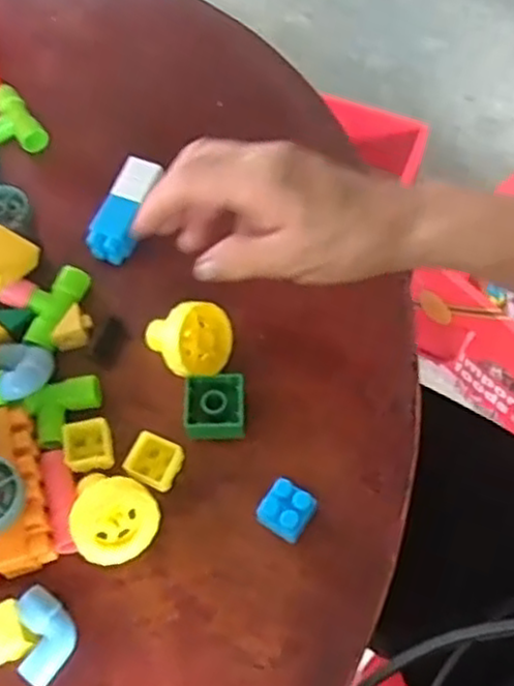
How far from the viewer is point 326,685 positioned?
35.7 centimetres

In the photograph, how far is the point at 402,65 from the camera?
1.42 meters

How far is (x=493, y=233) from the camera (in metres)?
0.34

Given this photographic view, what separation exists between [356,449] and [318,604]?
0.09 meters

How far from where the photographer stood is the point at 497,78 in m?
1.41

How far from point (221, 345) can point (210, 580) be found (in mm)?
135

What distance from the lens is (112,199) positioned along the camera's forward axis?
1.617 feet

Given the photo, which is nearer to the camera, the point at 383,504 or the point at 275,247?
the point at 275,247

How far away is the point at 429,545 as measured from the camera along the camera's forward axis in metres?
0.47

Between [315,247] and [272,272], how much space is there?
27 mm

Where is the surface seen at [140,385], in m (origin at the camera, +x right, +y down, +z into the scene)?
(-0.070, 0.025, 0.442)

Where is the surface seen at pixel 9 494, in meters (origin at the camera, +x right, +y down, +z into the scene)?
(-0.128, 0.078, 0.379)

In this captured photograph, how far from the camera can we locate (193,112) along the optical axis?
56.7 cm

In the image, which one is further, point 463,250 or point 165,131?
point 165,131

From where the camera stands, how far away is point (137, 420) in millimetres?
432

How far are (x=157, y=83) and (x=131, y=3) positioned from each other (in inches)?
3.89

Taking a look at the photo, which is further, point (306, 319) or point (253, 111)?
point (253, 111)

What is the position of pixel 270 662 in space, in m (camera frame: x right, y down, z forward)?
(0.007, 0.157, 0.364)

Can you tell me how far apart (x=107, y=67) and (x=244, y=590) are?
41.9cm

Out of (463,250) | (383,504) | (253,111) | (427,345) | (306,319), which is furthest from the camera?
(427,345)

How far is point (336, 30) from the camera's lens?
1484 mm

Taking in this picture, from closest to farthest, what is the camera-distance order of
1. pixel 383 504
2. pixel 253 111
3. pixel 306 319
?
1. pixel 383 504
2. pixel 306 319
3. pixel 253 111

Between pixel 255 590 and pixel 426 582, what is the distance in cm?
13.8
